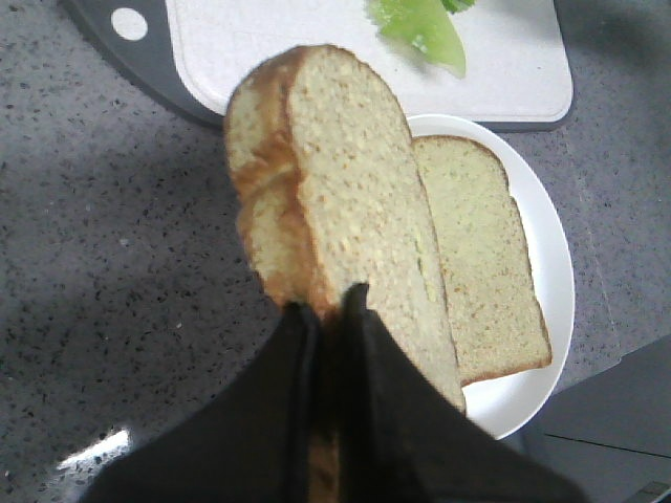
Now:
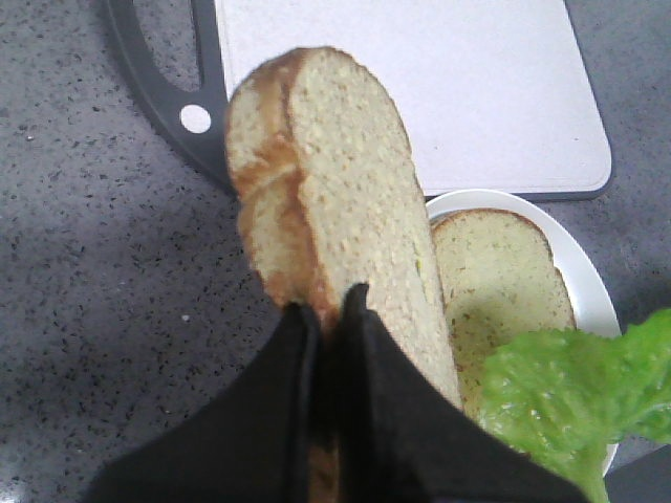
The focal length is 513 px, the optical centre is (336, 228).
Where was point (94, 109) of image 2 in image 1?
[11, 8]
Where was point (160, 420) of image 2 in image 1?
[98, 348]
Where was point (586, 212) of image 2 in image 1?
[545, 143]
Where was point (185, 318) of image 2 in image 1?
[122, 242]
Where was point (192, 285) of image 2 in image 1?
[130, 208]
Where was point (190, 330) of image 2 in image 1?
[128, 256]
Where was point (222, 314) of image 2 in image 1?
[164, 240]
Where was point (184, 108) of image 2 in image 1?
[116, 12]
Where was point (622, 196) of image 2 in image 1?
[580, 128]
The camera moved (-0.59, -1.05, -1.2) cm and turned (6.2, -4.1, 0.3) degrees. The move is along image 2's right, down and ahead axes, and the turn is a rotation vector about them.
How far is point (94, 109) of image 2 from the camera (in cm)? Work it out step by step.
In image 1: (11, 8)
Lens distortion: small
Without the rotation = (11, 8) rotated by (-6.2, 4.1, -0.3) degrees = (70, 80)
Disparity in y = 80 - 109 = -29 px
Pixels from centre = 80 - 228 = -148 px
Depth = (focal length * move down - pixels from centre * move ahead) / disparity = (513 * (-1.05) - (-148) * (-1.2)) / (-29) = (-538.65 - 177.6) / (-29) = -716.25 / (-29) = 24.7 cm
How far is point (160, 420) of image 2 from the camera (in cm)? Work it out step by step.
In image 1: (98, 348)
Lens distortion: small
Without the rotation = (98, 348) rotated by (-6.2, 4.1, -0.3) degrees = (135, 405)
Disparity in x = 135 - 160 = -25 px
Pixels from centre = 135 - 336 = -201 px
Depth = (focal length * move right - pixels from centre * move ahead) / disparity = (513 * (-0.59) - (-201) * (-1.2)) / (-25) = (-302.67 - 241.2) / (-25) = -543.87 / (-25) = 21.8 cm
